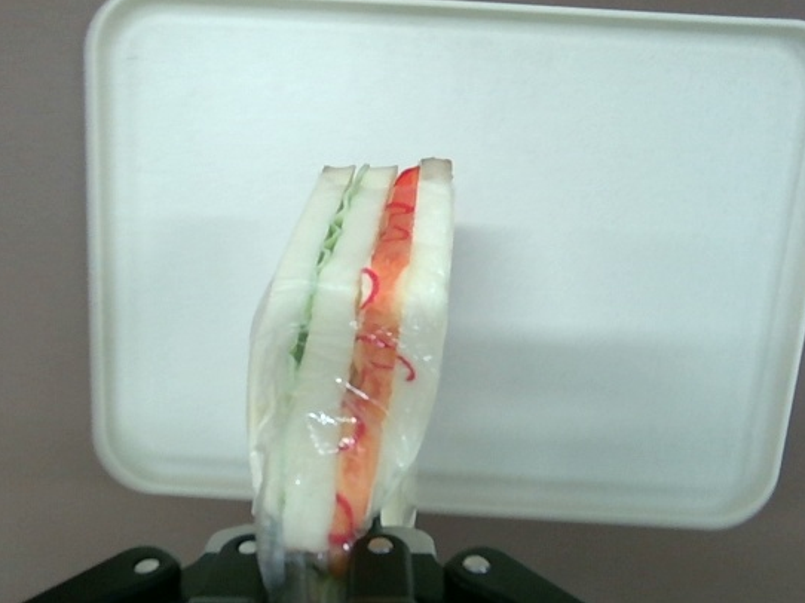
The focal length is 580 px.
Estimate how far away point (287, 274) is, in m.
0.14
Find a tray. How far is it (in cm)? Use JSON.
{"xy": [609, 220], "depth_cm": 30.5}
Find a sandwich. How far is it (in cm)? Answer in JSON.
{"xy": [358, 354], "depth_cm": 12.9}
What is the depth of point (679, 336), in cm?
31.4
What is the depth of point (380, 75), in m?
0.29
